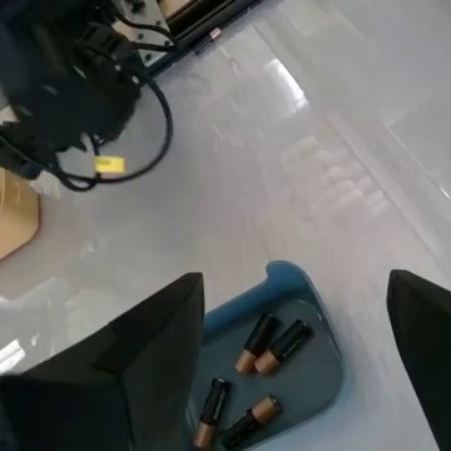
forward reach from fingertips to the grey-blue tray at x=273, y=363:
15.2 cm
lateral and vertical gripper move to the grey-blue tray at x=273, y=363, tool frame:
right: 0.1 cm, down: 14.8 cm
